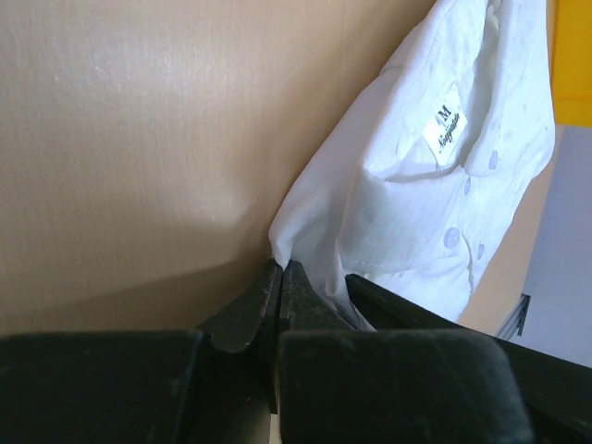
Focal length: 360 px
(1) How far from the camera would you say the point at (222,168) is?
Solution: 12.2 centimetres
(2) Which is more close to camera, the point at (123,324) or the point at (18,322)?
Solution: The point at (18,322)
(3) Check if the point at (157,83) is closer to camera than the point at (214,203). Reply YES or NO.
Solution: YES
(4) What's the distance from my viewpoint to the point at (87,277)?
Solution: 9.9 centimetres
